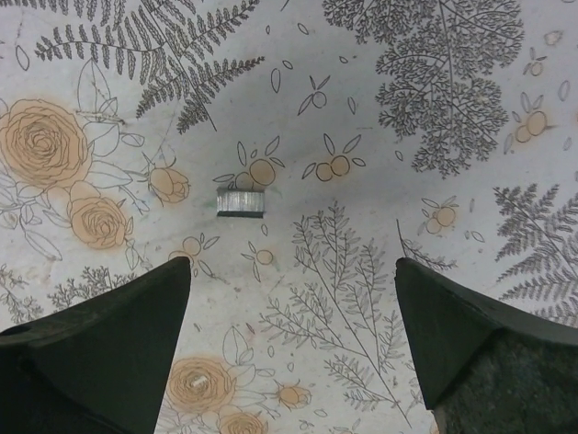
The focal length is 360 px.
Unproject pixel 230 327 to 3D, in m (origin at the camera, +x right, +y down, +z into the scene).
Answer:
(-0.032, 0.060, 0.194)

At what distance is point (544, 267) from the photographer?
192 millimetres

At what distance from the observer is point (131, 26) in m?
0.149

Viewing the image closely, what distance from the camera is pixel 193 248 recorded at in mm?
180

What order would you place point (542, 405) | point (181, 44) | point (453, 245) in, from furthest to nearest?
point (453, 245), point (181, 44), point (542, 405)

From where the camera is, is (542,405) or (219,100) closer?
(542,405)

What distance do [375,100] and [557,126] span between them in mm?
91

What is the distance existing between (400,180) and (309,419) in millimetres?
153

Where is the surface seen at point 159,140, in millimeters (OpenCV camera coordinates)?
(-59, -35, 164)

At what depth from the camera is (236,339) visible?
0.196 meters

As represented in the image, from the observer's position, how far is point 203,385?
0.205 m

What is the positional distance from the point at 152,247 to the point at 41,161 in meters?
0.062

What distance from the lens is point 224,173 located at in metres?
0.169

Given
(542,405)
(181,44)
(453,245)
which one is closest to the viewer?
(542,405)

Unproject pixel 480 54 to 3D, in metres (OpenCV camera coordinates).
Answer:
(0.085, -0.072, 0.159)

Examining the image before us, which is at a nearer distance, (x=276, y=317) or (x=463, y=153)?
(x=463, y=153)

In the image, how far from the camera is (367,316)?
0.196m

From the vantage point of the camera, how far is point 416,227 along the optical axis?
0.597ft

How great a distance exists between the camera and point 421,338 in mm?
118

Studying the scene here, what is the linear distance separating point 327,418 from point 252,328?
0.079 meters

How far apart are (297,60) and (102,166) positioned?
0.100 m

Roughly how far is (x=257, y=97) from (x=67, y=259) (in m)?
0.123

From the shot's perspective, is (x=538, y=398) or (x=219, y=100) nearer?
(x=538, y=398)
